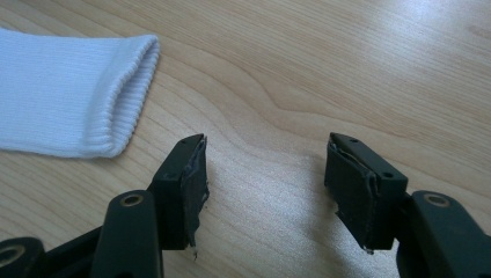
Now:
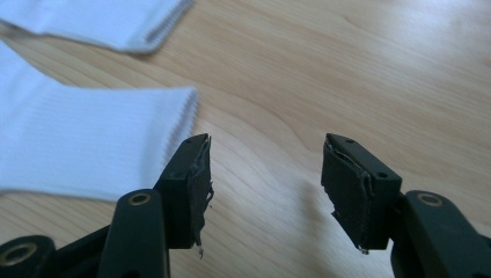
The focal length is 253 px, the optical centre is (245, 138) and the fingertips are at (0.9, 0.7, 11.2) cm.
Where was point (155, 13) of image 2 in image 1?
out of view
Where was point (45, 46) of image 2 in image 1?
out of view
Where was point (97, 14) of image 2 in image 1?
out of view
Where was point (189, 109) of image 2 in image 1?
[147, 60]
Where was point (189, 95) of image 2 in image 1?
[149, 44]
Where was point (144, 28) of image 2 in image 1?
out of view
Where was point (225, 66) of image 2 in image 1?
[192, 20]
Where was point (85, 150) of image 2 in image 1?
[22, 100]
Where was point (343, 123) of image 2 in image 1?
[318, 82]
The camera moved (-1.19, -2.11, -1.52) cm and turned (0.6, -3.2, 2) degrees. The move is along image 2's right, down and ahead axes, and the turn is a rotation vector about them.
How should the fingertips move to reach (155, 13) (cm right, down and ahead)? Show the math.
Match in image 1: out of view, so can't triangulate
Depth by eye ≈ 18.7 cm
Right of the camera ≈ -6.7 cm
Down from the camera ≈ -9.4 cm
Offset = (right, down, depth) - fingertips = (-6.7, -9.4, 18.7) - (0.9, 0.7, 11.2) = (-7.6, -10.1, 7.5) cm
Between the fingers? no
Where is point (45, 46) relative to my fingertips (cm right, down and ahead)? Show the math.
Match in image 1: out of view, so can't triangulate
Depth by eye ≈ 19.4 cm
Right of the camera ≈ -15.5 cm
Down from the camera ≈ -7.1 cm
Offset = (right, down, depth) - fingertips = (-15.5, -7.1, 19.4) - (0.9, 0.7, 11.2) = (-16.4, -7.8, 8.2) cm
Between the fingers? no
